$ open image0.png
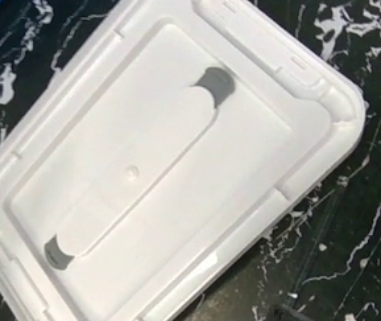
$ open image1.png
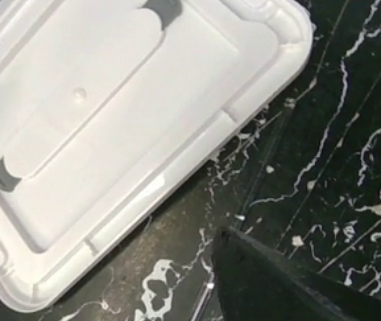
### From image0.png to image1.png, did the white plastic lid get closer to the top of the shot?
yes

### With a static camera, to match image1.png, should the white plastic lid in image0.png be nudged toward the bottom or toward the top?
toward the top

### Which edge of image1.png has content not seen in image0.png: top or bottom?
bottom

